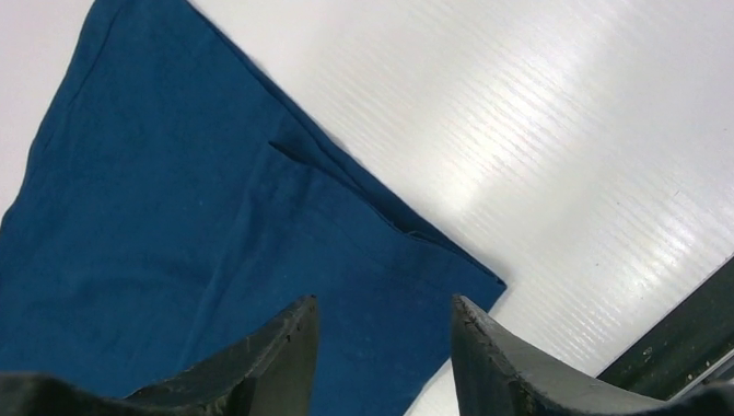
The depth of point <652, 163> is 8.1 inches.
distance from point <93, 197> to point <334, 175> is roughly 6.7 inches
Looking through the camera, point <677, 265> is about 8.1 inches away.
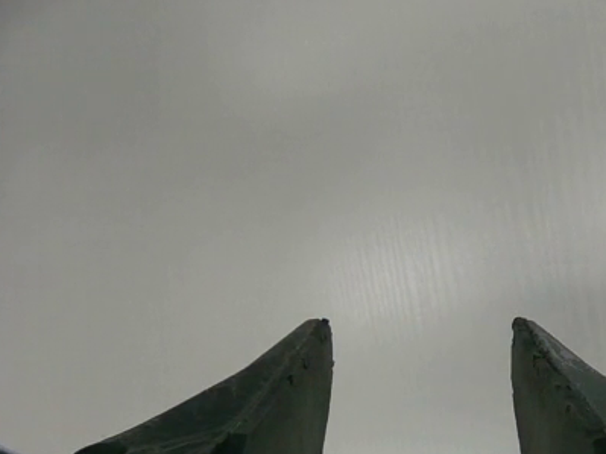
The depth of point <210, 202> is 14.2 inches.
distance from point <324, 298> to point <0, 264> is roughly 9.4 inches
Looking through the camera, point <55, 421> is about 16.8 inches away.
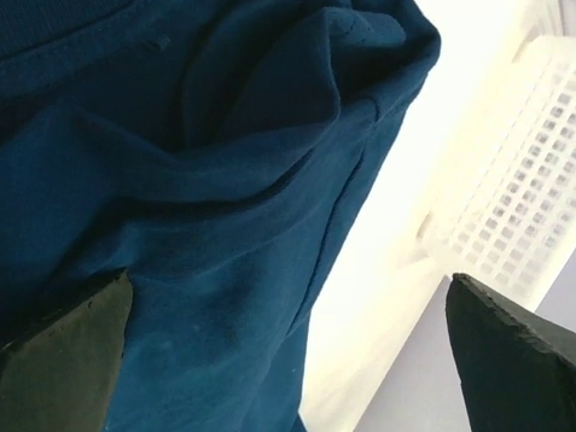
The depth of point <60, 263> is 4.5 inches.
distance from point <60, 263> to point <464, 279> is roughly 3.8 inches
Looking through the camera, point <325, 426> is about 21.1 inches away.
